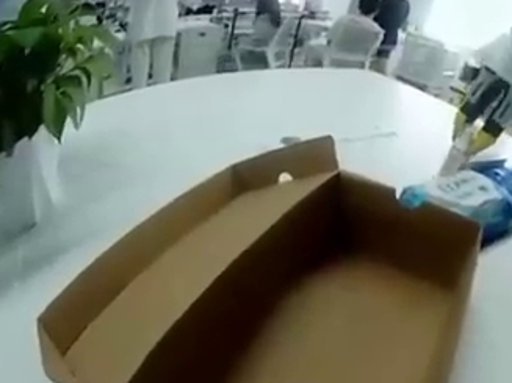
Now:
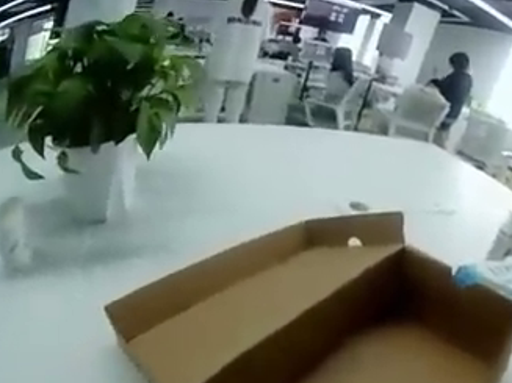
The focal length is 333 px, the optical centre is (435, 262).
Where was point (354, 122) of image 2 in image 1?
[286, 62]
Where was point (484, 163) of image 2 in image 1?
[425, 85]
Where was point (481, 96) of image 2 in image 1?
[418, 19]
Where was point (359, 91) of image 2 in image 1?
[288, 30]
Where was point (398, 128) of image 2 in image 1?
[332, 61]
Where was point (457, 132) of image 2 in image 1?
[395, 57]
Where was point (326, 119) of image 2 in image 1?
[256, 63]
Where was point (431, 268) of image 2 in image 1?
[372, 192]
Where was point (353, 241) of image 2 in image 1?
[283, 177]
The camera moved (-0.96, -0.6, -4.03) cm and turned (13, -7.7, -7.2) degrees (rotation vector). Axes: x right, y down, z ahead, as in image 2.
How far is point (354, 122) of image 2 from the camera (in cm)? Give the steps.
In image 1: (286, 62)
Lens distortion: too large to triangulate
Estimated depth ≈ 322.1 cm
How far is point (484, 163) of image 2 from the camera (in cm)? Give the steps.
In image 1: (425, 85)
Lens distortion: too large to triangulate
Estimated depth ≈ 377.4 cm
